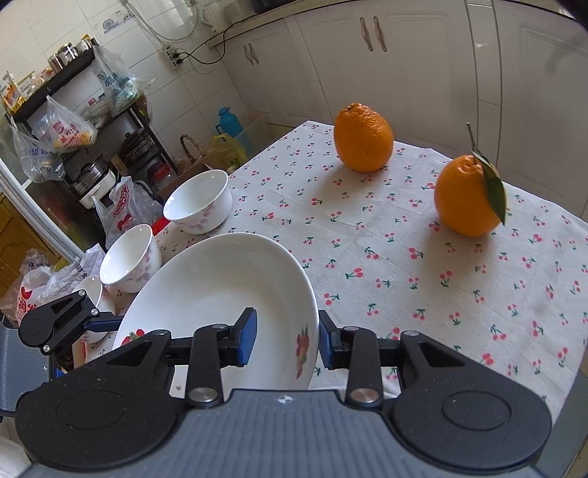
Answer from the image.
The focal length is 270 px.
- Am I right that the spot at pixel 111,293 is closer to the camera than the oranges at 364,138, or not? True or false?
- false
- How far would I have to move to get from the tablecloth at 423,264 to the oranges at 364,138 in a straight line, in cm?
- 16.9 centimetres
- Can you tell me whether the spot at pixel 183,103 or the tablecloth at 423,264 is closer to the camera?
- the tablecloth at 423,264
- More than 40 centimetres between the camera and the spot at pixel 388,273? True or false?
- false
